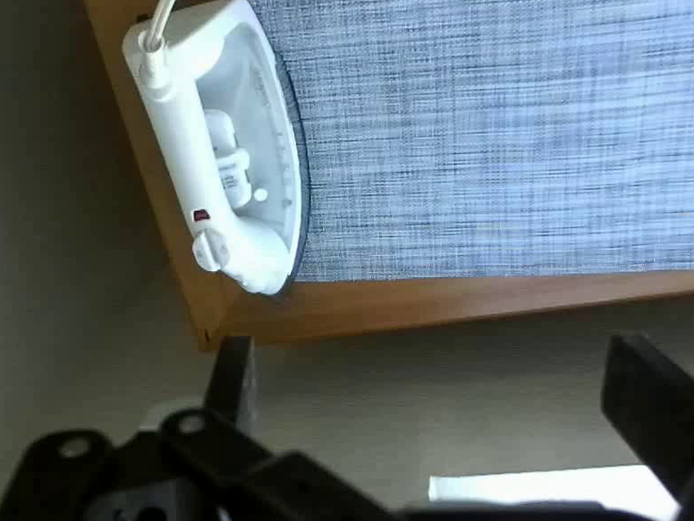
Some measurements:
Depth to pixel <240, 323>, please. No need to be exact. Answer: From the viewpoint of this photo, pixel <240, 323> is 25 inches away.
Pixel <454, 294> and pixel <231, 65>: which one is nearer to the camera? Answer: Pixel <454, 294> and pixel <231, 65> differ in depth, and the closer of them is pixel <231, 65>.
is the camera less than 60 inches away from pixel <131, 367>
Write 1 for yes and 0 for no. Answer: 1
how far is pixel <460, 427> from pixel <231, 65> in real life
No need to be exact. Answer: As the crow flies, pixel <231, 65> to pixel <460, 427> is 14 inches.
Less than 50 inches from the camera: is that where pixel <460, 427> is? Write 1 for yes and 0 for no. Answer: 1
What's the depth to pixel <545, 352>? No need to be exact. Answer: The camera depth at pixel <545, 352> is 25 inches.
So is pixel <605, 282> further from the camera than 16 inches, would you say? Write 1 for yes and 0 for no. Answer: 1
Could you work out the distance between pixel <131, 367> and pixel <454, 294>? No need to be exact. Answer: The real-world distance between pixel <131, 367> and pixel <454, 294> is approximately 16 inches.
